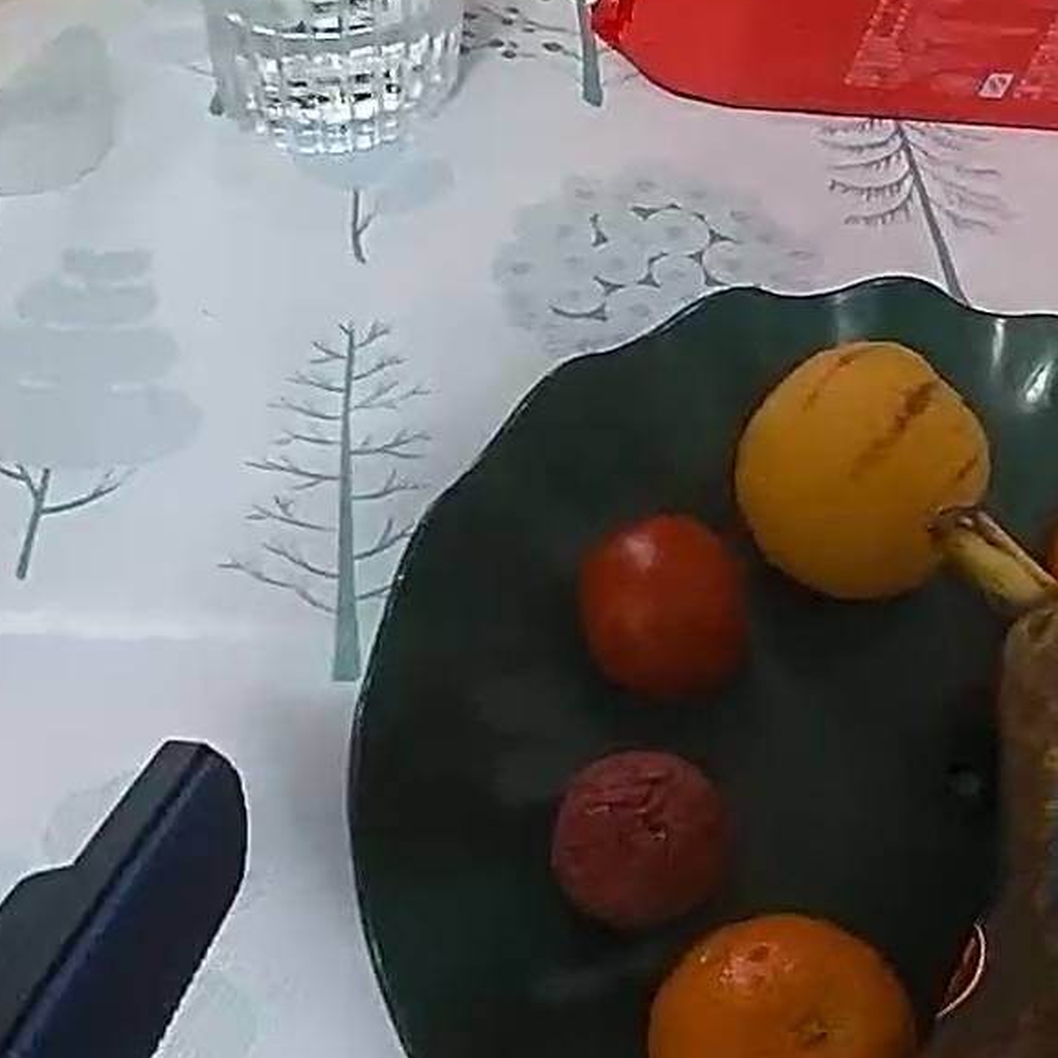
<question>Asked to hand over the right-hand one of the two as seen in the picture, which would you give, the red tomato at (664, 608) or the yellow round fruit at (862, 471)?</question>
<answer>the yellow round fruit</answer>
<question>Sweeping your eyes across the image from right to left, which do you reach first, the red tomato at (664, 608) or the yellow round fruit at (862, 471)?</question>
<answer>the yellow round fruit</answer>
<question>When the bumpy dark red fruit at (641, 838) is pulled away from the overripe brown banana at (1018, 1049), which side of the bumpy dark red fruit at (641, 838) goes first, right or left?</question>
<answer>left</answer>
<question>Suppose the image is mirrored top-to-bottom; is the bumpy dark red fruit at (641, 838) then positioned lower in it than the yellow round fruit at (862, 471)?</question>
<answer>no</answer>
